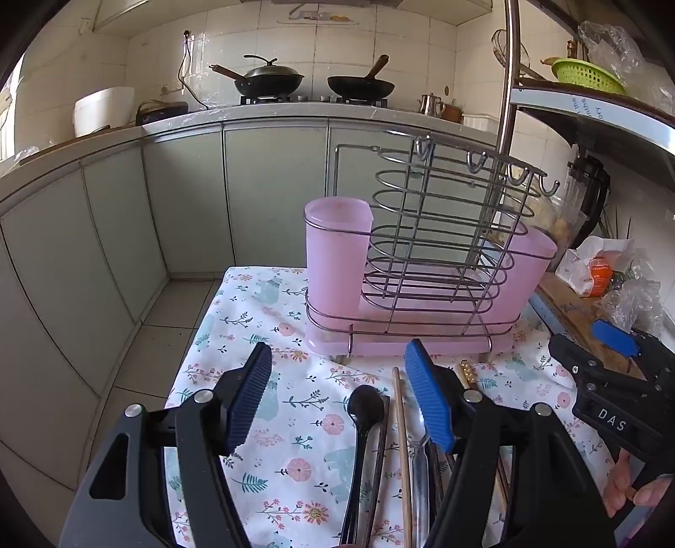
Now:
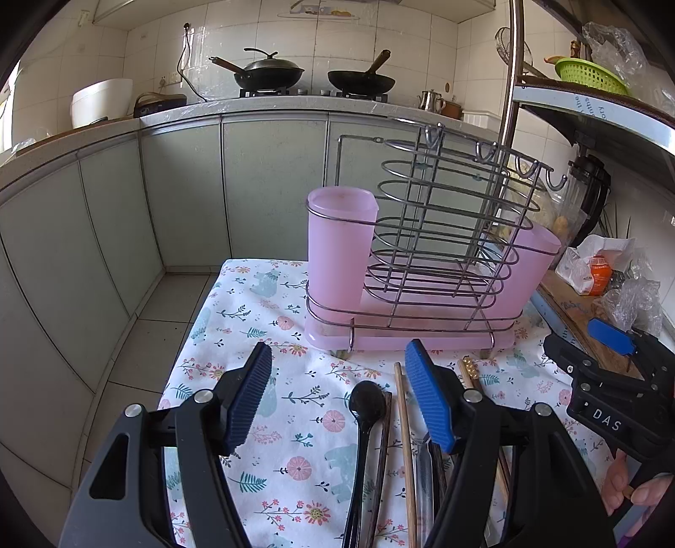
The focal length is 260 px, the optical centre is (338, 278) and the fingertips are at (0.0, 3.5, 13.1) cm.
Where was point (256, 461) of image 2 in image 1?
[258, 462]
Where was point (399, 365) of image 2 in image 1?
[397, 370]
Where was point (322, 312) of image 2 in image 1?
[321, 319]
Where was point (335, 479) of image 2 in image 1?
[334, 480]
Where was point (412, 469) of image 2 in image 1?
[409, 471]
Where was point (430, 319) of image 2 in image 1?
[428, 324]
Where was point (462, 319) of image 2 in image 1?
[460, 324]
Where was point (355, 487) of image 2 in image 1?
[353, 487]
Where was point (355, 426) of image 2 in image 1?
[354, 429]
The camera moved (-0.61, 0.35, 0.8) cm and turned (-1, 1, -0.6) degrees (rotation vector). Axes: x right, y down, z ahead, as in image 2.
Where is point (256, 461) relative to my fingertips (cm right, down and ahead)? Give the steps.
Match in image 1: (258, 462)
Lens distortion: too large to triangulate
Depth ≈ 17.1 cm
Right of the camera ≈ -6.9 cm
Down from the camera ≈ 15.5 cm
From the fingertips = (right, down, depth) − fingertips = (-6.9, 15.5, 17.1) − (0.0, 3.5, 13.1) = (-6.9, 12.0, 4.0) cm
Would closing now pinch that exact spot? no
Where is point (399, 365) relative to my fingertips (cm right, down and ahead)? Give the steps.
Match in image 1: (397, 370)
Lens distortion: small
With the camera's turn undone = (397, 370) rotated by (1, -1, 0.6) degrees = (391, 365)
Shift in x = 391 − 399 = -8 px, too small to triangulate
Depth ≈ 26.2 cm
Right of the camera ≈ 6.6 cm
Down from the camera ≈ 9.4 cm
From the fingertips = (right, down, depth) − fingertips = (6.6, 9.4, 26.2) − (0.0, 3.5, 13.1) = (6.6, 5.9, 13.1) cm
Would closing now pinch that exact spot? no
